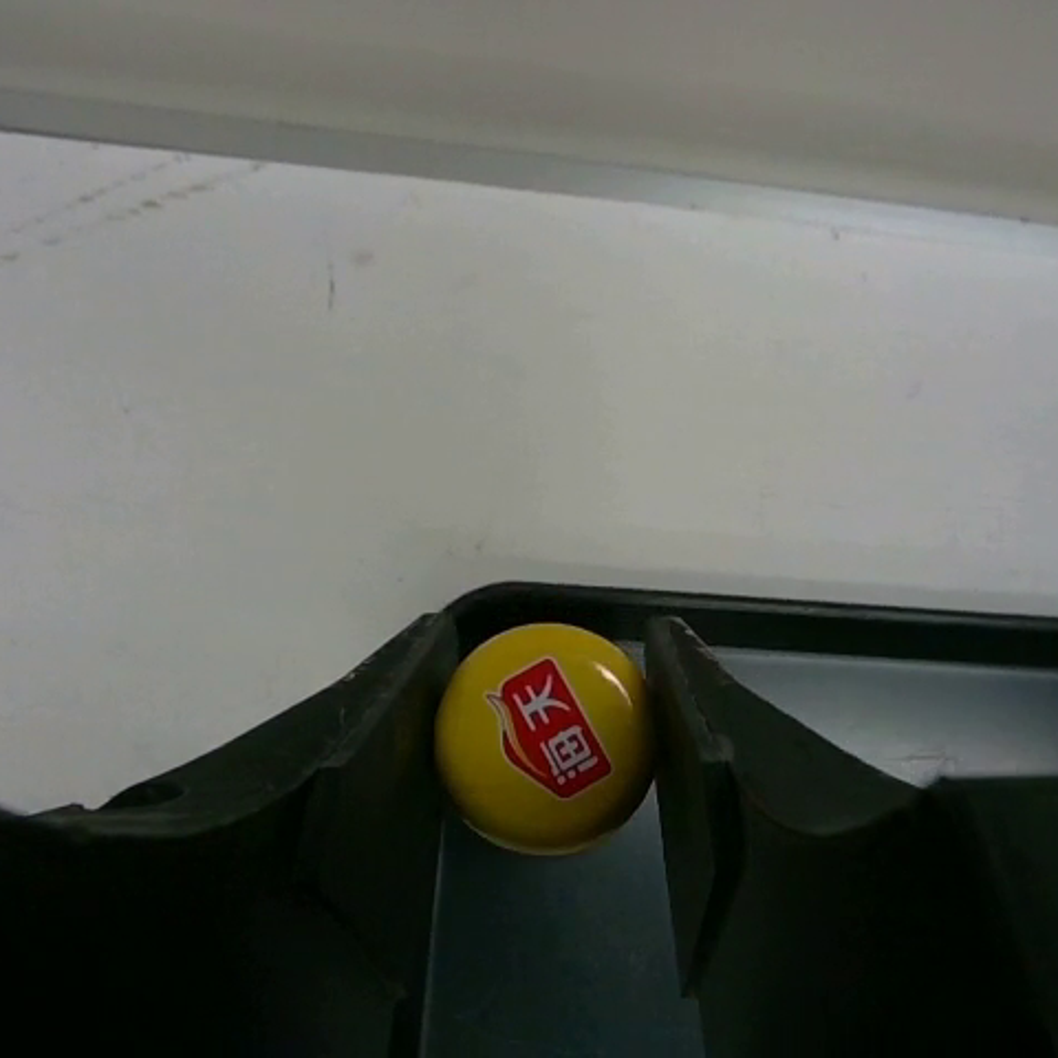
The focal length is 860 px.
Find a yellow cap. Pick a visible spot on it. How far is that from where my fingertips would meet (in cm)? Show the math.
Where the fingertips would meet: at (549, 637), depth: about 14.9 cm
Yellow cap: at (545, 743), depth: about 12.0 cm
Forward = object depth - fingertip depth = 12.0 - 14.9 = -2.9 cm
Right of the fingertips: about 0.0 cm
Down from the fingertips: about 1.2 cm
Straight-line distance = sqrt(forward^2 + right^2 + down^2) = sqrt((-2.9)^2 + 0.0^2 + 1.2^2) = 3.1 cm
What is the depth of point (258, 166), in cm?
39.6
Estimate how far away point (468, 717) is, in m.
0.122
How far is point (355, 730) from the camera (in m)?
0.093
